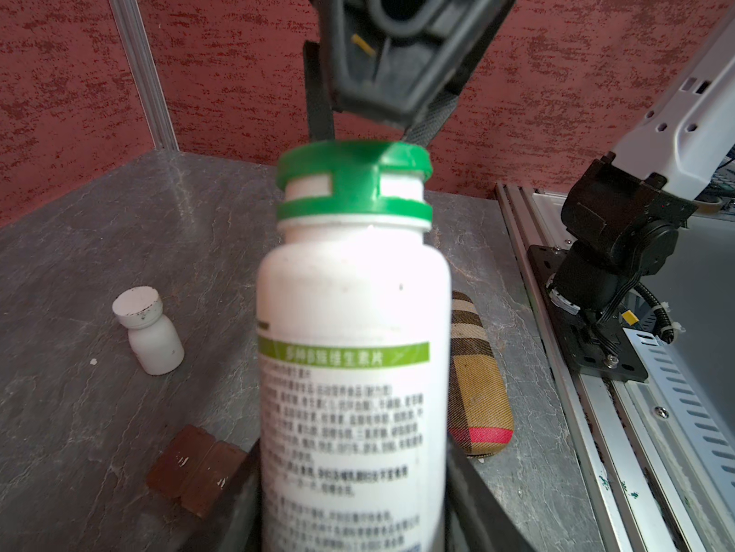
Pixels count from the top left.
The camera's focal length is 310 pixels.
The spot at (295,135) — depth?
Around 64.1cm.
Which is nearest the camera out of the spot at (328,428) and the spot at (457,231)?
The spot at (328,428).
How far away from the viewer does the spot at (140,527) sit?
Around 19.5cm.
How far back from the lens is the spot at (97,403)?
Around 24.8cm.
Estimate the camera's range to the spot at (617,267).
Around 30.3cm.
